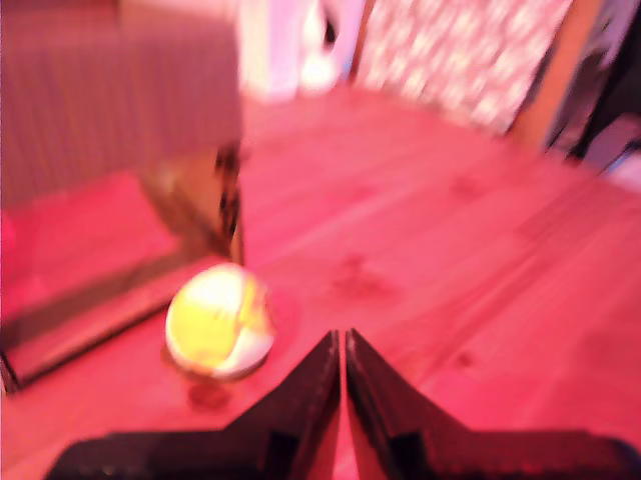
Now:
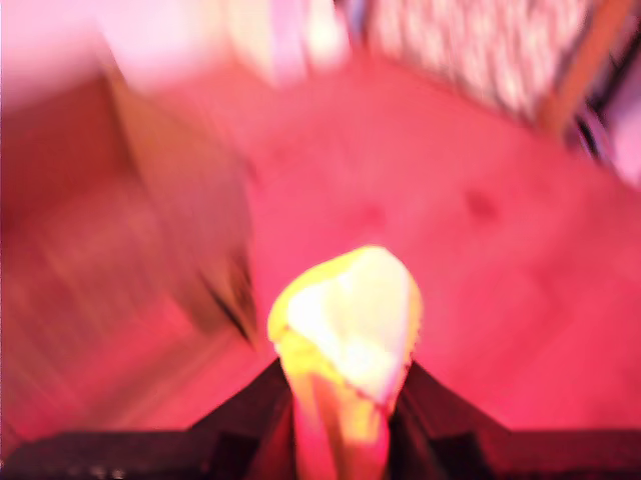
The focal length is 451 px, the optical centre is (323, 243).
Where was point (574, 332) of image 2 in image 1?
[564, 283]
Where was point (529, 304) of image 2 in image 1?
[516, 261]
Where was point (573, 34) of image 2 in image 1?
[537, 56]
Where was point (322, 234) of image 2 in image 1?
[309, 205]
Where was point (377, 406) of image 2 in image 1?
moved
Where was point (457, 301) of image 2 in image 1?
[444, 257]
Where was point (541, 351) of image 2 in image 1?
[532, 297]
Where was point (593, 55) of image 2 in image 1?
[557, 74]
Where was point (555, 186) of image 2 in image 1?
[533, 179]
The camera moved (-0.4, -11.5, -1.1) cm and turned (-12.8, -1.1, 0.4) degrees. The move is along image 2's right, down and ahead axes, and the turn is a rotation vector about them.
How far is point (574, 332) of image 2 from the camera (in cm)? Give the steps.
In image 1: (564, 283)
Lens distortion: small
With the camera's turn undone = (564, 283) rotated by (12.8, 1.1, -0.4) degrees = (577, 180)
Shift in y = 180 - 332 = -152 px
Pixels from centre = 180 - 243 = -63 px
Depth = (focal length · move down - pixels from centre · move ahead) / shift = (451 · (-11.5) - (-63) · (-1.1)) / (-152) = (-5186.5 - 69.3) / (-152) = -5255.8 / (-152) = 34.6 cm
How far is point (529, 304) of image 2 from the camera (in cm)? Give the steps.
In image 1: (516, 261)
Lens distortion: small
With the camera's turn undone = (516, 261) rotated by (12.8, 1.1, -0.4) degrees = (529, 158)
Shift in y = 158 - 304 = -146 px
Pixels from centre = 158 - 243 = -85 px
Depth = (focal length · move down - pixels from centre · move ahead) / shift = (451 · (-11.5) - (-85) · (-1.1)) / (-146) = (-5186.5 - 93.5) / (-146) = -5280 / (-146) = 36.2 cm
